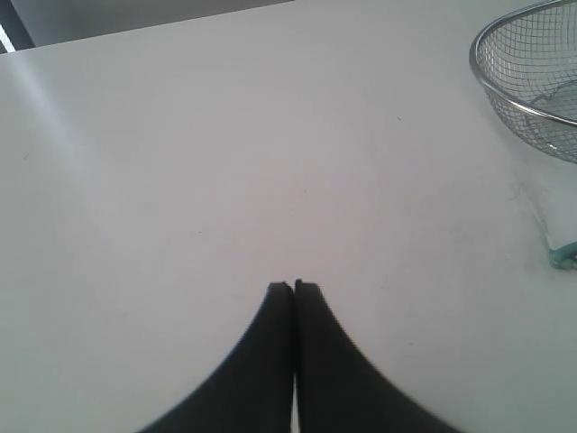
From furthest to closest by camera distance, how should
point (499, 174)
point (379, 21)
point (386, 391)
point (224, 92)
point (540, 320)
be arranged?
point (379, 21)
point (224, 92)
point (499, 174)
point (540, 320)
point (386, 391)

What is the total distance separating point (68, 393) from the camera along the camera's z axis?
245mm

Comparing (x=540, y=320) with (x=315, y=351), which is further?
(x=540, y=320)

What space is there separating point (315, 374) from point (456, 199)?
0.270 meters

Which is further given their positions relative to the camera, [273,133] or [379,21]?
[379,21]

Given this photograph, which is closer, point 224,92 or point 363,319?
point 363,319

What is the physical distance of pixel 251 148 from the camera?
40.0cm

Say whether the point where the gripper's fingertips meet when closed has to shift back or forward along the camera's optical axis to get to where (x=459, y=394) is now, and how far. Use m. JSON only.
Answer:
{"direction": "forward", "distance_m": 0.098}

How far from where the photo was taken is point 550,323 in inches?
9.42

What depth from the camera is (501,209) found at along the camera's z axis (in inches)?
12.01

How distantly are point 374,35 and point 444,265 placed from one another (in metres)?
0.352

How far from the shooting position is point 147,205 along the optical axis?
359mm

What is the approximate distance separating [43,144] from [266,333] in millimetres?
440

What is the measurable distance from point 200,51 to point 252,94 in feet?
0.466

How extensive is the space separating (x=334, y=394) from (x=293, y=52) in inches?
19.78

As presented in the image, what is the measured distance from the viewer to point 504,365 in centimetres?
22.6

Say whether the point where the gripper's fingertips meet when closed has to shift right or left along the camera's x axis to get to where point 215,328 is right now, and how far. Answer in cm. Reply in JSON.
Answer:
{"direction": "left", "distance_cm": 4.4}

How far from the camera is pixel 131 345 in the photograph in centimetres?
26.3

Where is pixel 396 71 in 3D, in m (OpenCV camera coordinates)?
(0.114, -0.131, 0.467)

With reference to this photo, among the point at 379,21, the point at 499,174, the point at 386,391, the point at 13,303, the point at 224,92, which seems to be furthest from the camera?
the point at 379,21

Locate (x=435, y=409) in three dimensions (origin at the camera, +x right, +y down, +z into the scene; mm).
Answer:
(71, 102, 214)

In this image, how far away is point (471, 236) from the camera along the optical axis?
290mm

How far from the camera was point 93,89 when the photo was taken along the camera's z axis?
0.527 metres

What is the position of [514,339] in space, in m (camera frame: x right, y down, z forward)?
(0.119, 0.075, 0.235)

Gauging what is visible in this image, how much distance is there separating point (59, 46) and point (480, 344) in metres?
0.658

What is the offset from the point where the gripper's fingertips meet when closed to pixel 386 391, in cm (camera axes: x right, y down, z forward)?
(1.4, -0.1, -5.0)

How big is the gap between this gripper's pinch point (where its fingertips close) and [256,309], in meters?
0.156
